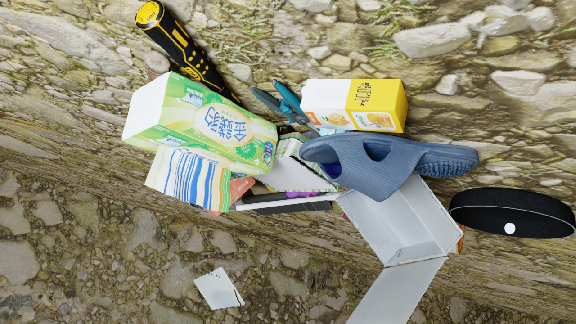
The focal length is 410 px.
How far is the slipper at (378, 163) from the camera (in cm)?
57.4
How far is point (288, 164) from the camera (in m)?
0.670
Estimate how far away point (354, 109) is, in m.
0.487
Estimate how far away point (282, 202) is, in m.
0.907
